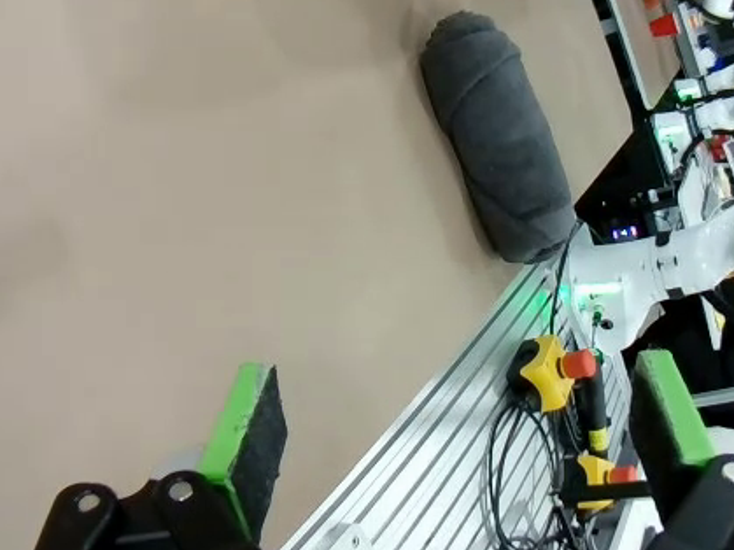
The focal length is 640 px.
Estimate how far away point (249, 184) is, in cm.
32.3
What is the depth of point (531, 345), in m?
0.84
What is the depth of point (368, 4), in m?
0.46
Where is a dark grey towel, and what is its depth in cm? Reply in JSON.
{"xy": [500, 126], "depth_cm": 48.9}
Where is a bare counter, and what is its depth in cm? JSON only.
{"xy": [97, 155], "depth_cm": 24.7}
